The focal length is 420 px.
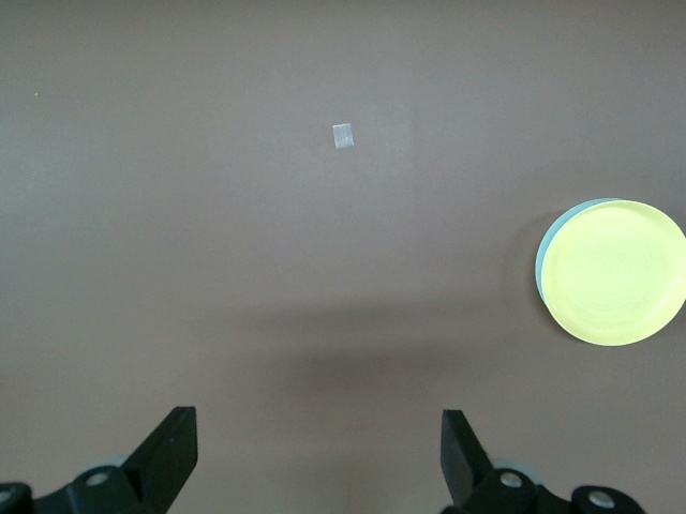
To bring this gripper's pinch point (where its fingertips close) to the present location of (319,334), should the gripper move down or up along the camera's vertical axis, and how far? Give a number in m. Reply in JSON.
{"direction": "down", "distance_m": 0.040}

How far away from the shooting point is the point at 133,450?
2.040 ft

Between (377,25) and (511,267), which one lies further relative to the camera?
(511,267)

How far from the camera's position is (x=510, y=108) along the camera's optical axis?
0.53 metres

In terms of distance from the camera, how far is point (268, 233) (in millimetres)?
563

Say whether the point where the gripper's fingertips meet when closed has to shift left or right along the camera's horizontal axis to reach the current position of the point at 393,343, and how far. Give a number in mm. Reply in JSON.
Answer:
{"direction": "right", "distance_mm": 76}

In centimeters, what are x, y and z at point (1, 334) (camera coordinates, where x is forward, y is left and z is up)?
(60.6, 50.7, -10.8)

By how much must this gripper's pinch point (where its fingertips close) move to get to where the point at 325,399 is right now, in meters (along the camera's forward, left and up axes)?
(0.431, 0.020, -0.136)

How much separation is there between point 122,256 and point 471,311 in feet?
1.60

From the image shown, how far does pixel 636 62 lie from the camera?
1.669 ft

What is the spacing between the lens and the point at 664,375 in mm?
567

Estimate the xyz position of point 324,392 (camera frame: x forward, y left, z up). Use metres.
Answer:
(0.594, 0.032, -0.187)

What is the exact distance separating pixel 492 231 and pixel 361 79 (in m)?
0.26

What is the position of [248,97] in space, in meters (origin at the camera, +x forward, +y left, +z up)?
(0.538, 0.128, 0.213)

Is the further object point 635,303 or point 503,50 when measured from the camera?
point 635,303

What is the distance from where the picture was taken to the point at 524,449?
0.59 metres

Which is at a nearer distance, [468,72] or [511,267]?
[468,72]

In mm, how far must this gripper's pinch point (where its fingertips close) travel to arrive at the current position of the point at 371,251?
406

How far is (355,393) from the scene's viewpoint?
23.29 inches

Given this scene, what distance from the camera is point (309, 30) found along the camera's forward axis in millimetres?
522

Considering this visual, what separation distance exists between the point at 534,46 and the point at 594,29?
7.3cm

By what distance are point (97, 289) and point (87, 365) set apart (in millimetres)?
118

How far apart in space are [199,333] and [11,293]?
0.28m

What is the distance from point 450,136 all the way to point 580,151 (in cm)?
16.7

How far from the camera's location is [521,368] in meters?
0.57
